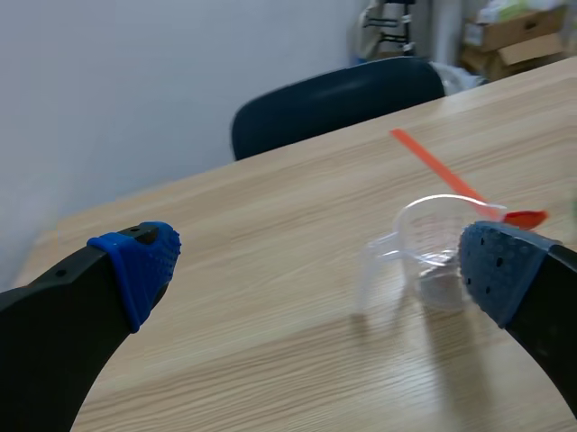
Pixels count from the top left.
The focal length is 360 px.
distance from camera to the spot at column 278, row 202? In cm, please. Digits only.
54.1
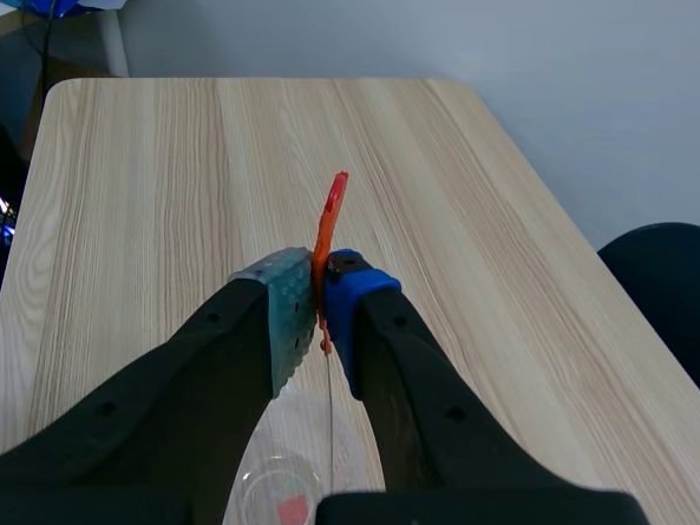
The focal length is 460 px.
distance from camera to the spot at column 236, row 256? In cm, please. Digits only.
44.6
